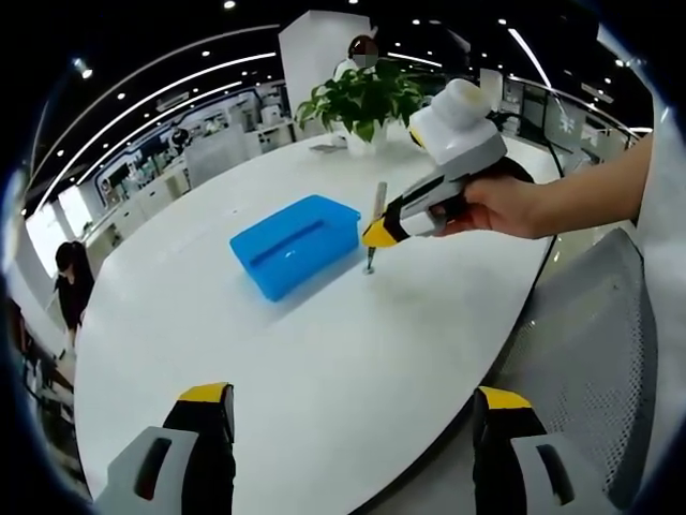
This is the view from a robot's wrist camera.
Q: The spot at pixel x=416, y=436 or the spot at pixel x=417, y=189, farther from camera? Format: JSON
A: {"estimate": "spot at pixel x=417, y=189"}
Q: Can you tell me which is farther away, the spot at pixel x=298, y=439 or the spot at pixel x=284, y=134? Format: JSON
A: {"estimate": "spot at pixel x=284, y=134"}
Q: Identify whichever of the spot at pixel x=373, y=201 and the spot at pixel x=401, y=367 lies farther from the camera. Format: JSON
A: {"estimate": "spot at pixel x=373, y=201"}
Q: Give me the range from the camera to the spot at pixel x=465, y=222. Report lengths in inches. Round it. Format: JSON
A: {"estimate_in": 9}
